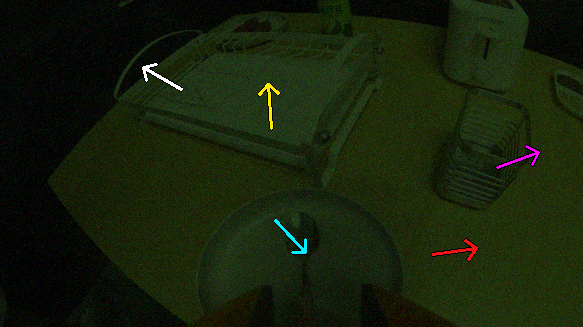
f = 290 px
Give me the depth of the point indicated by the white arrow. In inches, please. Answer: It's about 36.8 inches away.
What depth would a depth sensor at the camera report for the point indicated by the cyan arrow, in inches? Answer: Approximately 10.5 inches.
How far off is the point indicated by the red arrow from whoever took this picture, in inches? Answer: It's roughly 9.1 inches from the lens.
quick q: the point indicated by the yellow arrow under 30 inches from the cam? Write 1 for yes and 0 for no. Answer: 1
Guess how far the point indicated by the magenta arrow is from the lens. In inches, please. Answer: Looks like 10.8 inches.
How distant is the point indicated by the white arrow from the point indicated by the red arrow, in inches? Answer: Close to 45.3 inches.
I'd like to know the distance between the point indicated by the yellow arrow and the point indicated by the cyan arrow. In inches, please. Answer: 13.2 inches or so.
